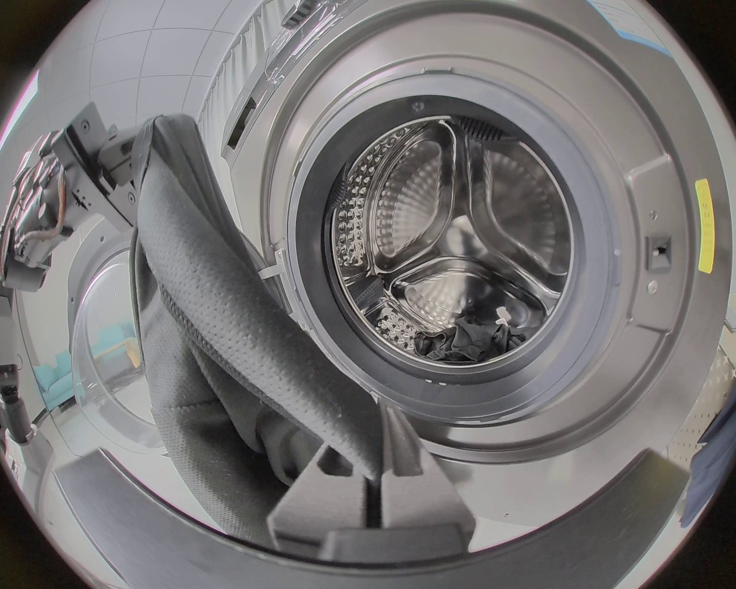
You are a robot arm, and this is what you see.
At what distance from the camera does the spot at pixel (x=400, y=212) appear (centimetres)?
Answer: approx. 46.1 centimetres
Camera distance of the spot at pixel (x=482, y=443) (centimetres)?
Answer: approx. 17.4 centimetres
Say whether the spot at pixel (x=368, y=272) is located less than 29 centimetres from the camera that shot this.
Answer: no
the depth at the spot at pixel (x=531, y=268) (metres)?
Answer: approx. 0.320 metres
